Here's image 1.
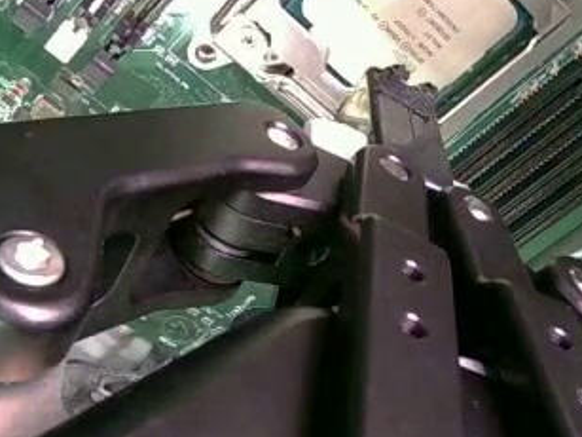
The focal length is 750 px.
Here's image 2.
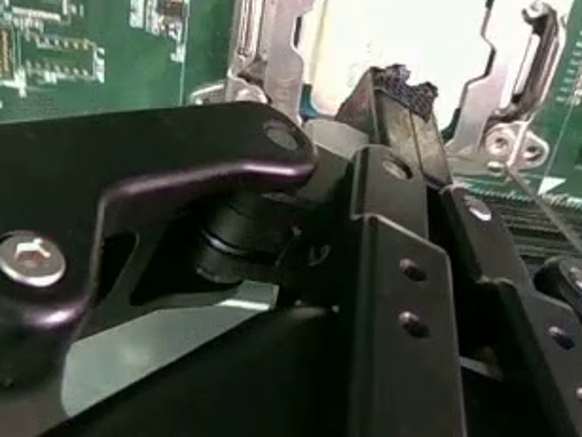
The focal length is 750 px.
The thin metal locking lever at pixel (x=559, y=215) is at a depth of 0.22 m.
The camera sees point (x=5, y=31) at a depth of 0.20 m.
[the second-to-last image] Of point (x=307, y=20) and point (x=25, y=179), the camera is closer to point (x=25, y=179).
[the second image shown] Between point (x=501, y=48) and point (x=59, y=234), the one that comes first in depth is point (x=59, y=234).
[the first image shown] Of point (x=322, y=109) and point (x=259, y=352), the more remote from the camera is point (x=322, y=109).
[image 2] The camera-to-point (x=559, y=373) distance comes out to 0.09 m.
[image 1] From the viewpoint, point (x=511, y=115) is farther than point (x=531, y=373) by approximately 0.12 m.
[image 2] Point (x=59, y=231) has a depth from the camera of 0.08 m.
